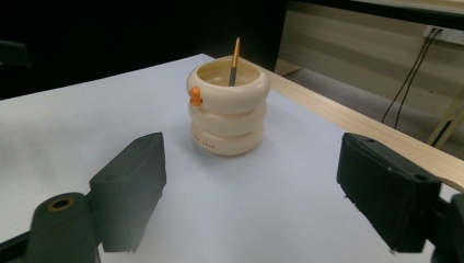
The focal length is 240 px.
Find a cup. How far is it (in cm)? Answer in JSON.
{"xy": [225, 107], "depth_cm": 26.0}
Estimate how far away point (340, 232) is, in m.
0.230
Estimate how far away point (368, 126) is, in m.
0.405
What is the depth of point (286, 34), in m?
1.579
